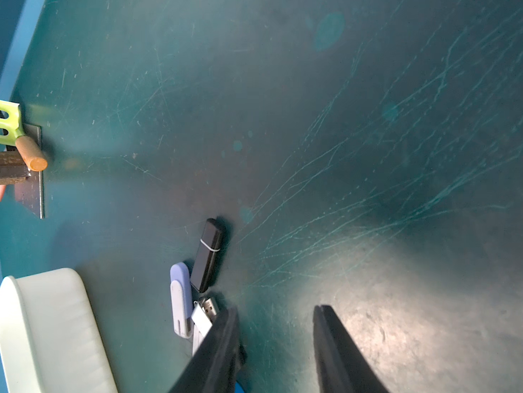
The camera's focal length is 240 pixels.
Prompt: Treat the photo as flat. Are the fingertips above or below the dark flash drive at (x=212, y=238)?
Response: The fingertips appear below the dark flash drive at (x=212, y=238) in the photo.

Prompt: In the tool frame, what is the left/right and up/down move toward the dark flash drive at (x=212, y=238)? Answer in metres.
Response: Move the gripper 0.045 metres left and 0.025 metres down.

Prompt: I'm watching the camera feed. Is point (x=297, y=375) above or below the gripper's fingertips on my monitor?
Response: In the 2D image, point (x=297, y=375) is below the gripper's fingertips.

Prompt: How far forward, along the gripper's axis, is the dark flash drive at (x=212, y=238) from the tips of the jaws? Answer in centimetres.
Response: 8.5 centimetres in the pointing direction.

